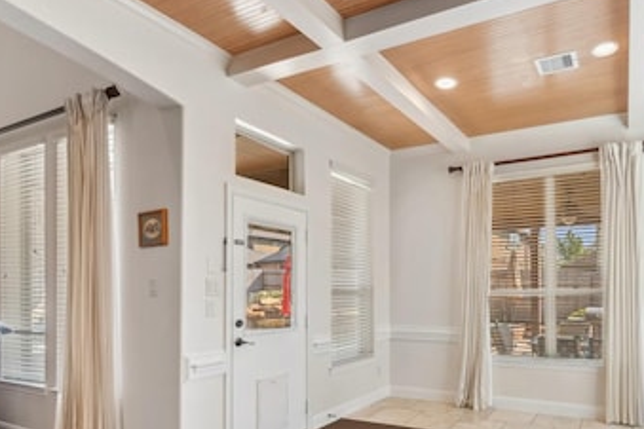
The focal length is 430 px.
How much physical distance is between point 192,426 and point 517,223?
12.1ft

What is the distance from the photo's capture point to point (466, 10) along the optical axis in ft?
8.42

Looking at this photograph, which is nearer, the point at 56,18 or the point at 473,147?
the point at 56,18

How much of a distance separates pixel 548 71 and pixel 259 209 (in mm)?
2620

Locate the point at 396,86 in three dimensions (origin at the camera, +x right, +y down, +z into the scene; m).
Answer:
(0.66, -1.02, 3.72)

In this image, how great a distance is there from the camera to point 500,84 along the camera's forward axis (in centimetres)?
368

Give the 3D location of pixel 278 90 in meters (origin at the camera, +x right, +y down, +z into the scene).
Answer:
(-0.29, -1.03, 4.23)

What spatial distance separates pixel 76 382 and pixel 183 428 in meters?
0.97

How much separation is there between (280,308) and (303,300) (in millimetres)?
267

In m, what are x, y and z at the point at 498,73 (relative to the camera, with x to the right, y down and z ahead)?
(1.46, -1.14, 3.50)

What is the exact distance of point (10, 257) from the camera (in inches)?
195

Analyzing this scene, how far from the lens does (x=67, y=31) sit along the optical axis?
3.03 m

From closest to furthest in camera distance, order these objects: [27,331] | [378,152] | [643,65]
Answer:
[643,65] < [27,331] < [378,152]

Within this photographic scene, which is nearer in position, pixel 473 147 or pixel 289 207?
pixel 289 207

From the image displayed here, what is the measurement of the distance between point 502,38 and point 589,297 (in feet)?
8.88

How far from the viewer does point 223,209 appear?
3652 mm

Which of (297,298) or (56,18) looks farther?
(297,298)

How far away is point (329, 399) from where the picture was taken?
14.3 ft

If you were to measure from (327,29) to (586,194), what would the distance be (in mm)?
3075

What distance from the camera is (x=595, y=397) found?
3686 mm

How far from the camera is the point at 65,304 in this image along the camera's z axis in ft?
13.3

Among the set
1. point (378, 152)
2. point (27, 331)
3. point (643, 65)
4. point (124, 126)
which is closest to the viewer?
point (643, 65)

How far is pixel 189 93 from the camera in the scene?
3.56m
